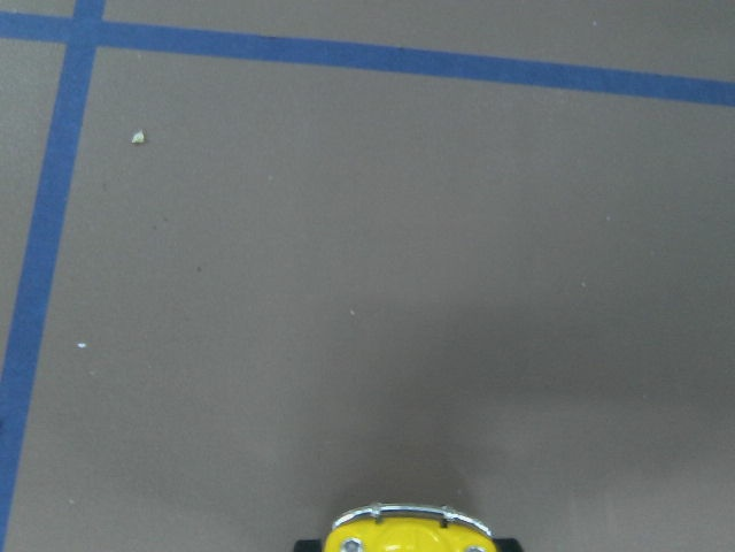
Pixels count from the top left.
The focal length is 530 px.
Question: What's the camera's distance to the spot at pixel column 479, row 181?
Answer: Looks like 0.19 meters.

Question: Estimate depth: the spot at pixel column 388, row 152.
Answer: It's about 0.19 meters away.

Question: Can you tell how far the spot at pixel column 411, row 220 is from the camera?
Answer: Estimated at 0.18 meters.

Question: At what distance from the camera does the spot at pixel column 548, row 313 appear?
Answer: Close to 0.18 meters.

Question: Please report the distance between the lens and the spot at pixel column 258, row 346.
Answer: The camera is 0.17 meters from the spot at pixel column 258, row 346.

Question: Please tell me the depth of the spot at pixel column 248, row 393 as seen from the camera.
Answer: It's 0.17 meters away.

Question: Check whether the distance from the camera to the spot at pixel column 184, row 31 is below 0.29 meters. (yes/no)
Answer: Yes.

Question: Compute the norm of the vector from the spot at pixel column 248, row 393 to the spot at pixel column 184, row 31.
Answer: I get 0.13 meters.

